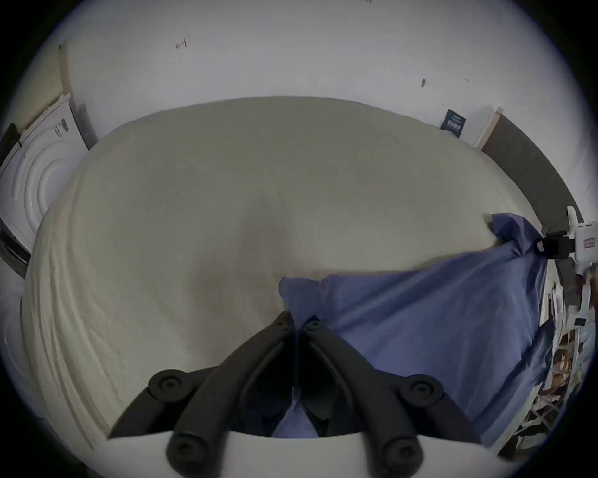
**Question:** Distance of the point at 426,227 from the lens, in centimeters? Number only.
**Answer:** 20.9

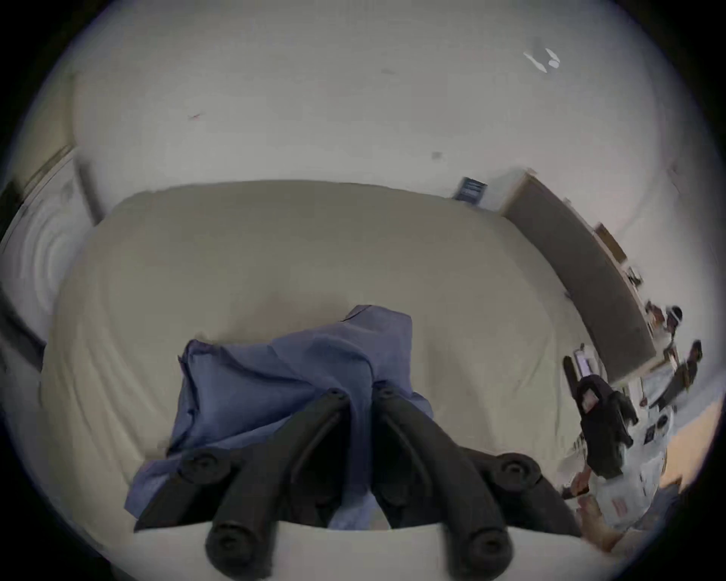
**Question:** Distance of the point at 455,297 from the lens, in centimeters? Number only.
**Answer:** 51.0

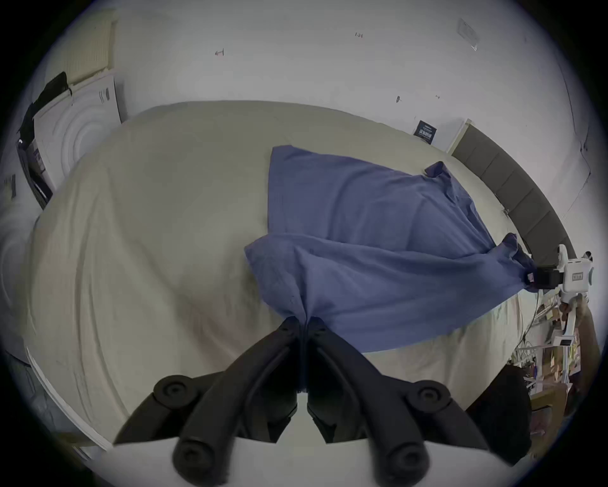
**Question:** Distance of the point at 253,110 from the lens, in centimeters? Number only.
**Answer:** 52.3

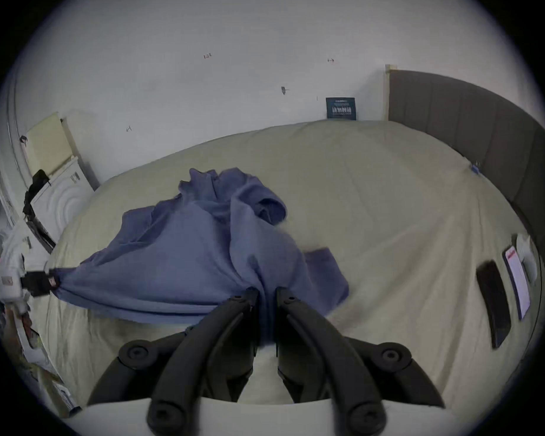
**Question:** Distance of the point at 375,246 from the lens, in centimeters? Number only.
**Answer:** 19.8

